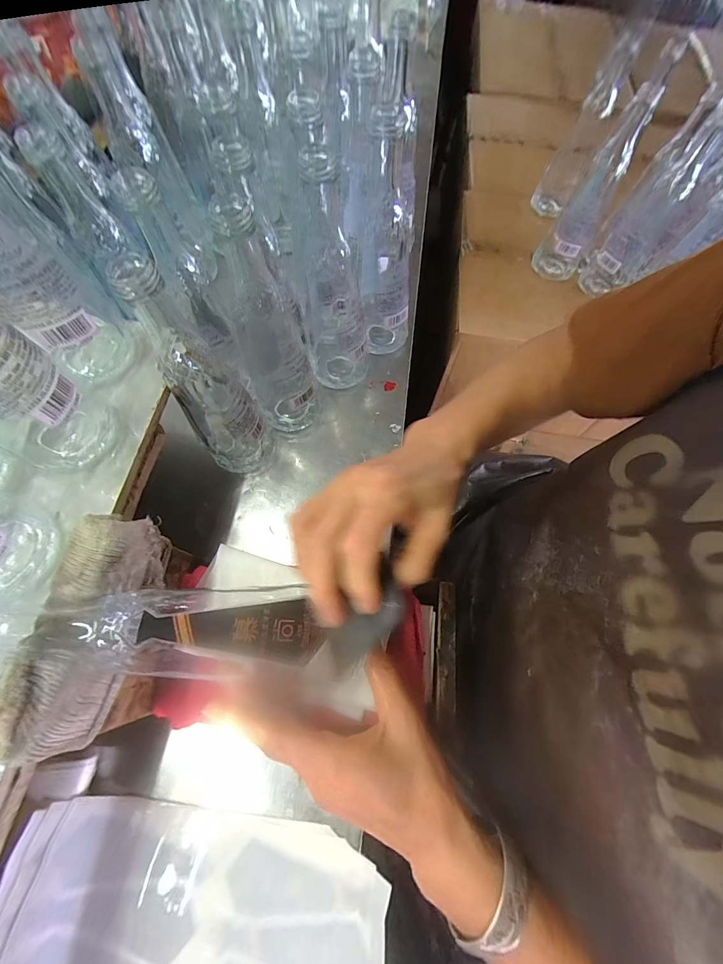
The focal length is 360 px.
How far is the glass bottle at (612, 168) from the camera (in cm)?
52.4
